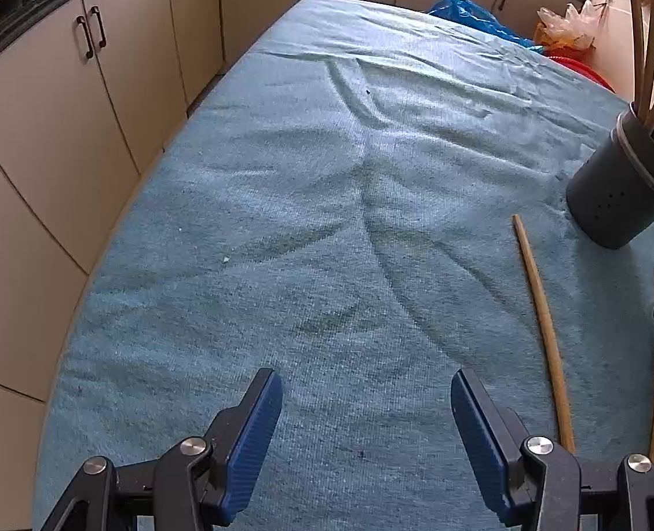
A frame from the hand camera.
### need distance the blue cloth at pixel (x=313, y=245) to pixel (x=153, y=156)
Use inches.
approximately 47.4 in

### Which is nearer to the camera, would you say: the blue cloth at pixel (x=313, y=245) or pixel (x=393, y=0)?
the blue cloth at pixel (x=313, y=245)

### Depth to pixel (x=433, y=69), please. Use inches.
approximately 12.7 in

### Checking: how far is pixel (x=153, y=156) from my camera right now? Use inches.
approximately 45.2 in

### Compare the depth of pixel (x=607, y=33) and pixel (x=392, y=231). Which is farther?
pixel (x=607, y=33)

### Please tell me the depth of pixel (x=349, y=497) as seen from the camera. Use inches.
approximately 5.3 in

